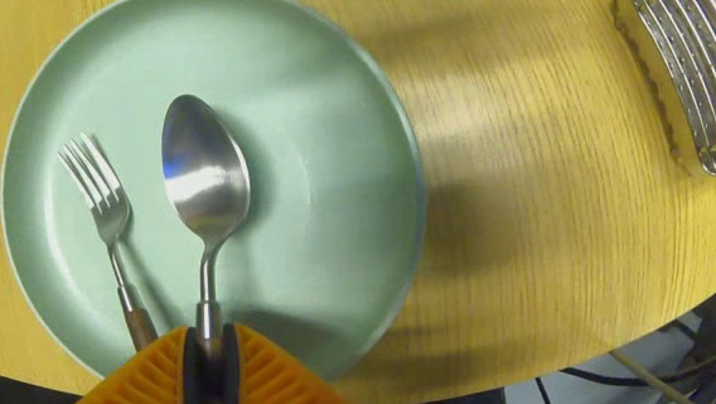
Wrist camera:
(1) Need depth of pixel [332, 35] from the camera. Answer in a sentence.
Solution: From the lens, pixel [332, 35] is about 14.0 cm away.
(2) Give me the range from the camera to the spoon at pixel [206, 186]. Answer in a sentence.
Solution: The spoon at pixel [206, 186] appears at a camera distance of 14.3 cm.
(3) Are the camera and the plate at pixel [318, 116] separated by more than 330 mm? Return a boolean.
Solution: False
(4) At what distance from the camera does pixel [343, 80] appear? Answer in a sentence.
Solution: The estimated depth of pixel [343, 80] from the camera is 15.1 cm.
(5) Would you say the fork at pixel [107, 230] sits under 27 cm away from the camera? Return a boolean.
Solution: True
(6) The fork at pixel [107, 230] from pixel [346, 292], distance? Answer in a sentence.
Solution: Pixel [346, 292] lies at a distance from the fork at pixel [107, 230] of about 11.2 cm.
